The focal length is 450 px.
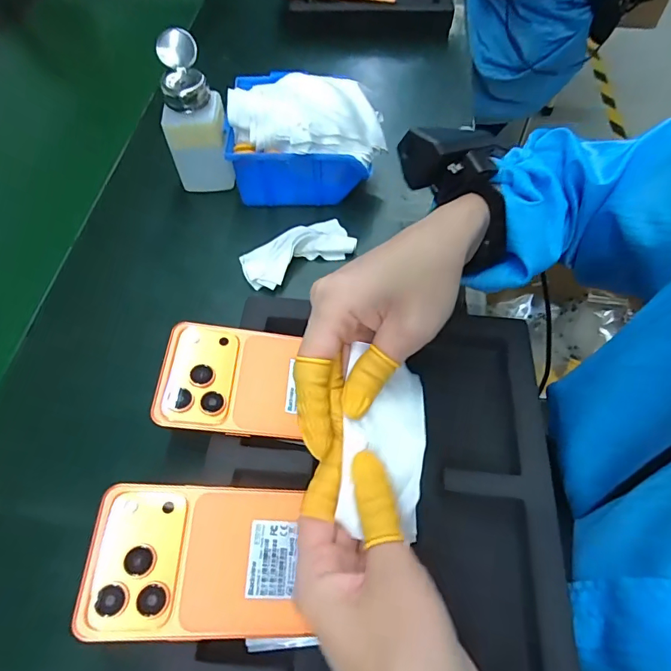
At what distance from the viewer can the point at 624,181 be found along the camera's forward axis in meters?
0.290

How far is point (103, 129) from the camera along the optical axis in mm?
1157

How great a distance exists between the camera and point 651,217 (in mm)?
268

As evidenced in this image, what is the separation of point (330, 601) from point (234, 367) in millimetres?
163

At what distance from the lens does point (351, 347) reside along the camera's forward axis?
0.258 metres

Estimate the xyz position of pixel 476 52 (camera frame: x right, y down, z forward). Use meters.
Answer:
(0.298, -0.596, 0.935)

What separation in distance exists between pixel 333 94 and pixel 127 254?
240 millimetres

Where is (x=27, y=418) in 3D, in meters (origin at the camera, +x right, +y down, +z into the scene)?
(-0.235, 0.063, 0.347)

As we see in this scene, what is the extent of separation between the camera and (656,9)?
3.265 feet

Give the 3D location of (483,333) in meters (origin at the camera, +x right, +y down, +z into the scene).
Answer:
(0.113, -0.002, 0.345)

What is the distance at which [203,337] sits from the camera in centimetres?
32.1

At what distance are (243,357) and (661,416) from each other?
25.6cm

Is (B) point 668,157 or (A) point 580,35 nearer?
(B) point 668,157

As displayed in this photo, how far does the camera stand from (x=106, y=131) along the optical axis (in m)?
1.166

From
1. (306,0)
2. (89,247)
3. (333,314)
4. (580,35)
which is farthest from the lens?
(580,35)

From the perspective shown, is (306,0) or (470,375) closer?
(470,375)

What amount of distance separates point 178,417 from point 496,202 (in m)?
0.244

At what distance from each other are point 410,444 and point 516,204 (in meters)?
0.158

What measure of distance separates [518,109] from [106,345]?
1.073m

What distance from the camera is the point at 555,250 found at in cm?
28.2

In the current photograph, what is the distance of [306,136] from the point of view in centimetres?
38.1

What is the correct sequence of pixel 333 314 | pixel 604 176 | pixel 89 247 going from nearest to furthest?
pixel 333 314
pixel 604 176
pixel 89 247
